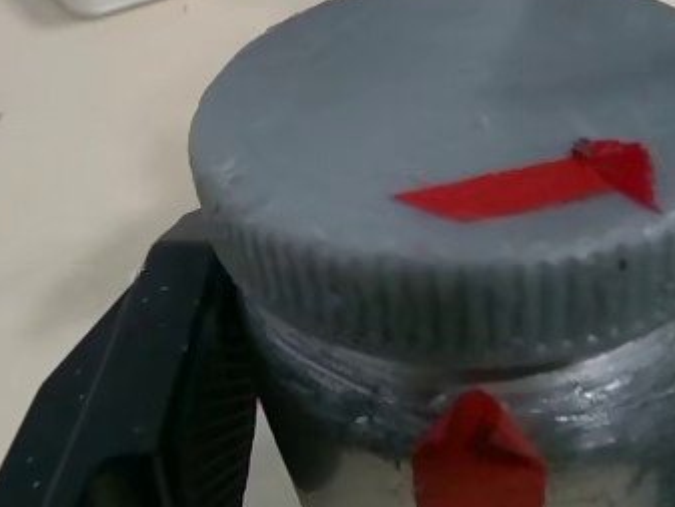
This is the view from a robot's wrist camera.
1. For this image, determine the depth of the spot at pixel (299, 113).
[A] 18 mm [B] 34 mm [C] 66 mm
[C] 66 mm
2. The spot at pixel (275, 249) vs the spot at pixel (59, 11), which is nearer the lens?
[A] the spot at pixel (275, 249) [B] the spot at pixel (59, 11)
[A] the spot at pixel (275, 249)
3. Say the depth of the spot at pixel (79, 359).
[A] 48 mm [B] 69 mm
[B] 69 mm
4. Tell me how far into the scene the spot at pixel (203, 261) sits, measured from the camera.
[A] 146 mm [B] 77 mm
[B] 77 mm
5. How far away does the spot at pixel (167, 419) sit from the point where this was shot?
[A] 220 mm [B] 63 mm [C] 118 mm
[B] 63 mm
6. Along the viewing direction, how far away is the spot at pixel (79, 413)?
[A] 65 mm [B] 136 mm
[A] 65 mm
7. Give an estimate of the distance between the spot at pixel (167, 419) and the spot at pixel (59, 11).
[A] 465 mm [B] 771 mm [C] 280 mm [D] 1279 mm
[A] 465 mm
